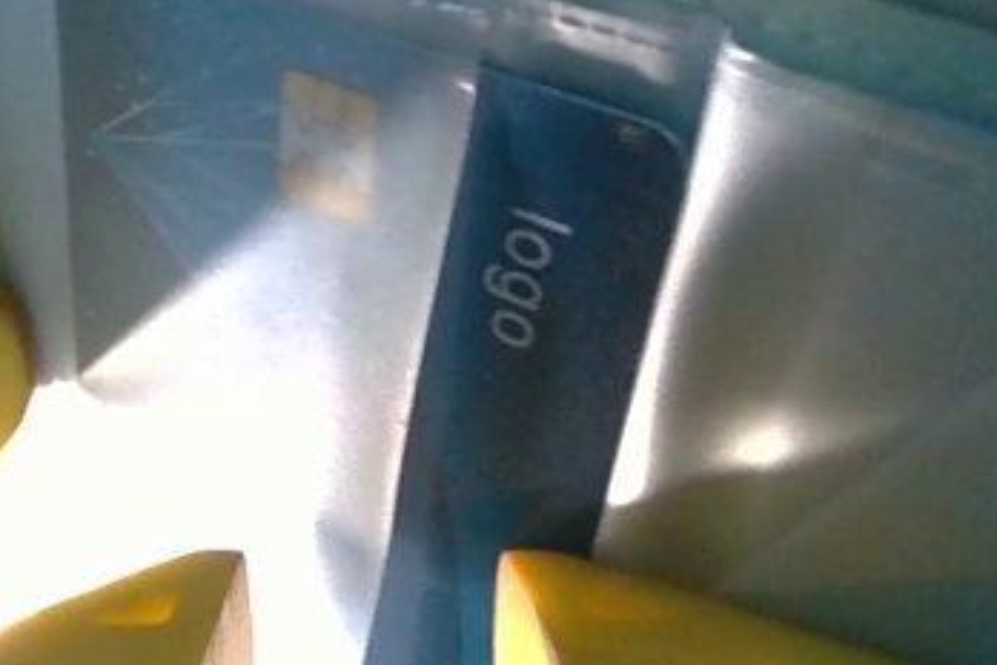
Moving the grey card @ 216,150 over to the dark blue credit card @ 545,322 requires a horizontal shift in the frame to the right.
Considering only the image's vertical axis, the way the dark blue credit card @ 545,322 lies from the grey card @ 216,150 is down.
